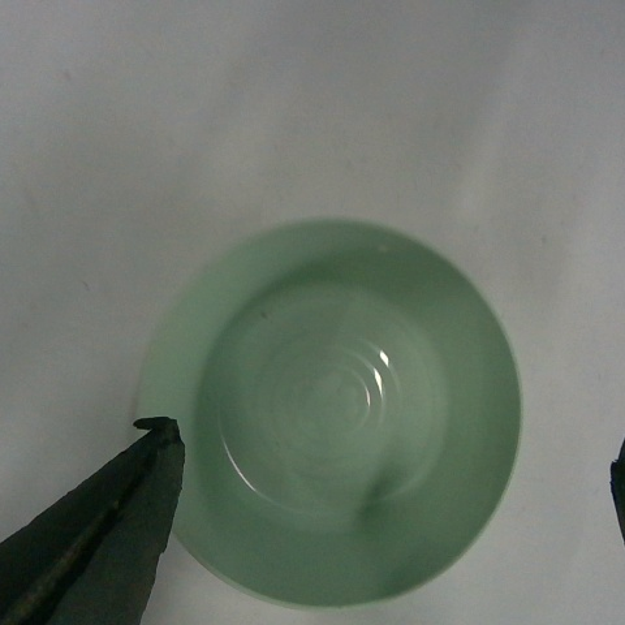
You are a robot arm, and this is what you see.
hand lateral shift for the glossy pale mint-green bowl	Left by 18 mm
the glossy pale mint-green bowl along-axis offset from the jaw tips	87 mm
